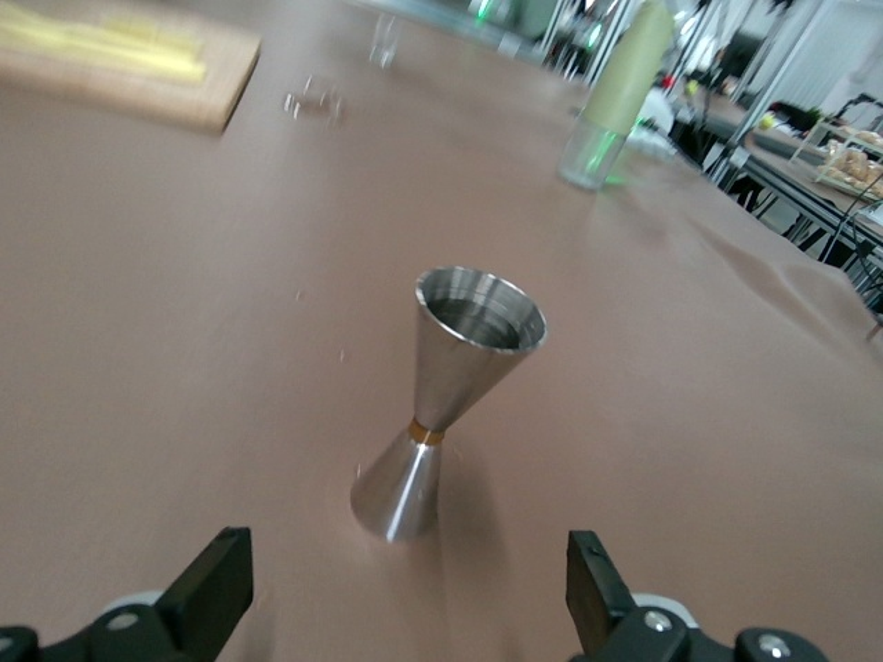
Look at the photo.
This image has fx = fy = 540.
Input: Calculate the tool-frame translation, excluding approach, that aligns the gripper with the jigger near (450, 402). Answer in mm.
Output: 12 mm to the right, 35 mm up
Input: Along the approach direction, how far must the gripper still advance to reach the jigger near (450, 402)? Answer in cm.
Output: approximately 3.5 cm
